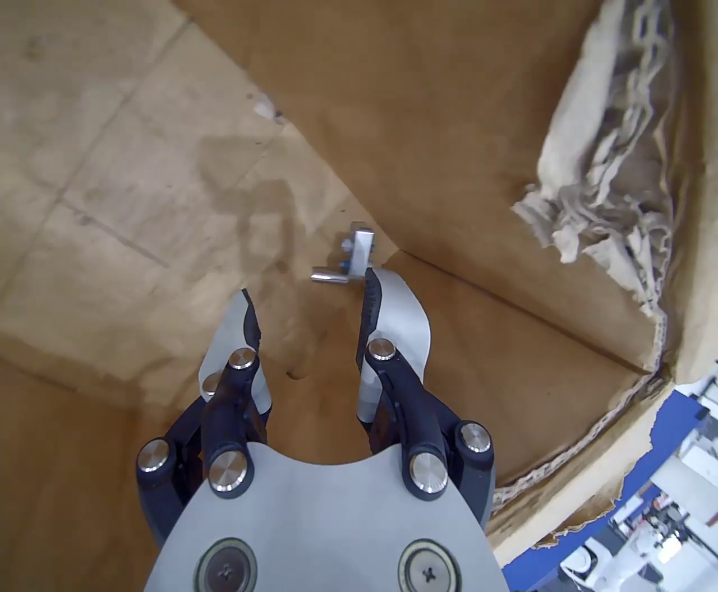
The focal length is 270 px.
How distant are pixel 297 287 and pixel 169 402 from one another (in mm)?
124

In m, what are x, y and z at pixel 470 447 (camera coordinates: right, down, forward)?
(0.032, 0.042, 0.067)

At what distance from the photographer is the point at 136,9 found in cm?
11.0

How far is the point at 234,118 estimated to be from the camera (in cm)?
14.4

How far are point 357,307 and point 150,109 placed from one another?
0.17 m

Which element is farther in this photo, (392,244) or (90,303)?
(392,244)

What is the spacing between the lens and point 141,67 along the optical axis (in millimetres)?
121

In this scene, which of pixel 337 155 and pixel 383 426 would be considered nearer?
pixel 383 426

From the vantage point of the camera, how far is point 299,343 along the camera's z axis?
214 mm

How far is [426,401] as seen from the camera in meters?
0.07

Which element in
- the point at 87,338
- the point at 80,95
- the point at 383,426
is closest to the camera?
the point at 383,426

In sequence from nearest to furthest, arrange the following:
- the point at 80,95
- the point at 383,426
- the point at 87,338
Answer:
the point at 383,426, the point at 80,95, the point at 87,338

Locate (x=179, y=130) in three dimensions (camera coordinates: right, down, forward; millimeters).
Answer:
(-87, -81, 137)

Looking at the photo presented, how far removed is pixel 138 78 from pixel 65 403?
189mm

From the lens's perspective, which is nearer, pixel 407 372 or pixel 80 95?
pixel 407 372

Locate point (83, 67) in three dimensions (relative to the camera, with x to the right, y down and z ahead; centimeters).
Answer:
(-12.2, -10.2, 11.2)

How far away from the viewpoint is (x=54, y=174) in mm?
124

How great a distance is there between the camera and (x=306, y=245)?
186 mm

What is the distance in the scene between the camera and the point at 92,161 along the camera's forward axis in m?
0.13

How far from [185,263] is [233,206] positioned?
4.5cm

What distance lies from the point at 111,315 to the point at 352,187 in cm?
16.8

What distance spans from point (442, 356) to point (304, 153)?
143 mm

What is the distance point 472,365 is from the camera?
0.438 ft
